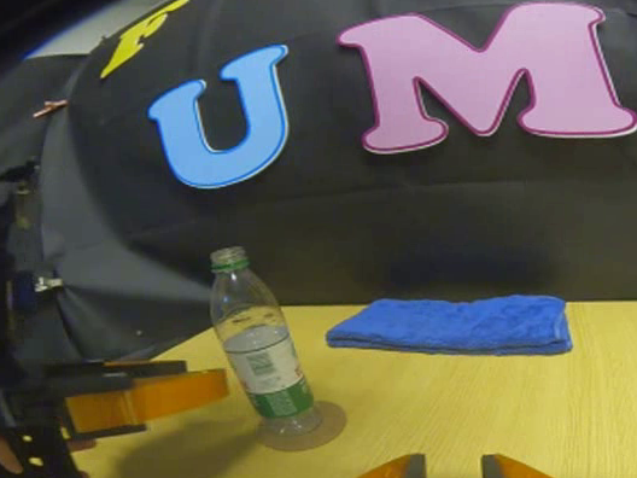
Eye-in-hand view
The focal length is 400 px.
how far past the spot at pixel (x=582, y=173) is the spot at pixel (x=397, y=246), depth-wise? Around 206 millimeters.
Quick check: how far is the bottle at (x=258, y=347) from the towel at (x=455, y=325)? Around 336 millimeters.
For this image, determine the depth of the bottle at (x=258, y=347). Around 339 millimeters.
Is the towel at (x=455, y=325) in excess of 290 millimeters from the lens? Yes.
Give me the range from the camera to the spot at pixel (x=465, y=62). Around 487 millimeters.
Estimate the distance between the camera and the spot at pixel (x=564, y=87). Around 424 millimeters.
